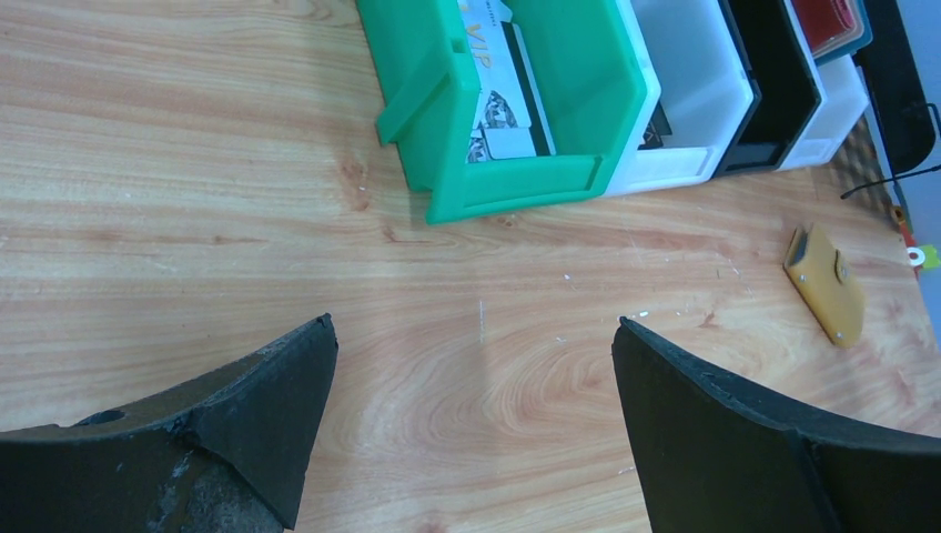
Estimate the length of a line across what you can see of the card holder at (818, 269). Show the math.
Real size ≈ 12.1 cm
Edge pixels: (795, 234), (860, 333)
Apparent size = √((860 - 795)² + (333 - 234)²) = 118 px
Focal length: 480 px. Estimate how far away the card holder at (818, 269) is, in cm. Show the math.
Distance from the camera = focal length · real size / apparent size = 480 · 12.1 / 118 = 49.2 cm
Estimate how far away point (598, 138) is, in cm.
26.6
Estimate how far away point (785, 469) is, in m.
0.07
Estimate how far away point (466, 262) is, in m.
0.26
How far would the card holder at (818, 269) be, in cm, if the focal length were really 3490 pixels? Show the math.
Distance from the camera = focal length · real size / apparent size = 3490 · 12.1 / 118 = 357.9 cm
